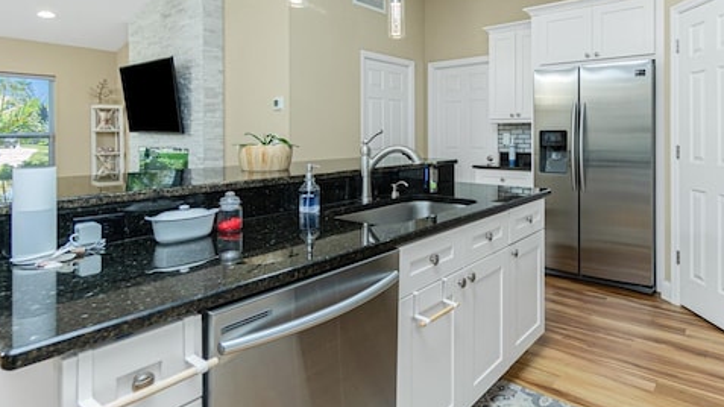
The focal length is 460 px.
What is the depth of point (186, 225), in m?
1.453
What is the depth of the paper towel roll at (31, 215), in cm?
121.1
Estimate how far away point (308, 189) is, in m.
1.871
